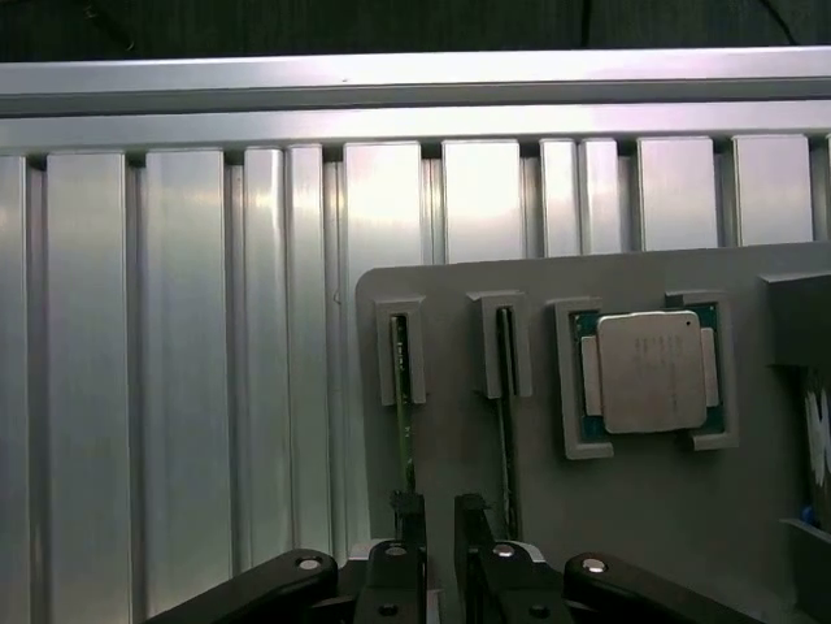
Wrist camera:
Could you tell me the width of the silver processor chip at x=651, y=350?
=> 3.7 cm
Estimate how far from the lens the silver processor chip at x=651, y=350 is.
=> 18.3 cm
